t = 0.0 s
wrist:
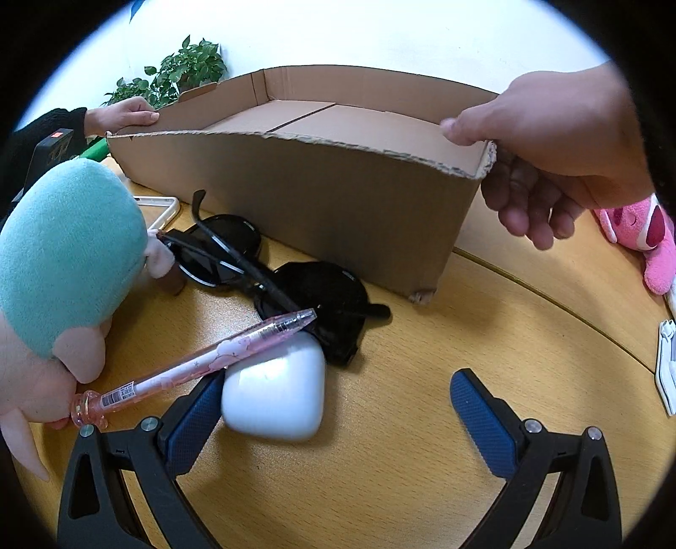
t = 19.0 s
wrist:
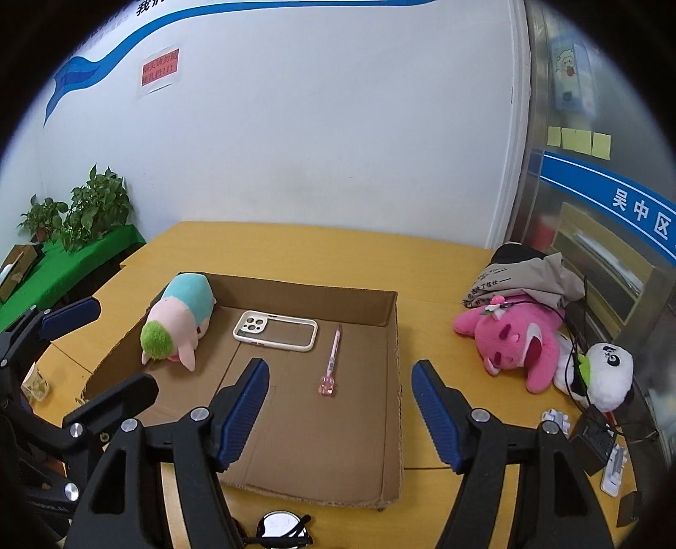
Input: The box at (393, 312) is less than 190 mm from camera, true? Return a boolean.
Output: False
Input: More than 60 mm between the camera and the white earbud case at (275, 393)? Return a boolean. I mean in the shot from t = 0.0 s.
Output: True
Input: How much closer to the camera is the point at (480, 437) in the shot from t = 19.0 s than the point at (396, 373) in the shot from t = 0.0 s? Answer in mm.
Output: 47
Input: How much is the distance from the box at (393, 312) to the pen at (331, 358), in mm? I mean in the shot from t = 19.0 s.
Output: 126
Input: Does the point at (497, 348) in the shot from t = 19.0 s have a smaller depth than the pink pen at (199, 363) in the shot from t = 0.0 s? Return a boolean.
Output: False
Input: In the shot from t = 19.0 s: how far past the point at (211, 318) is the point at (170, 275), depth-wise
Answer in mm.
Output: 129
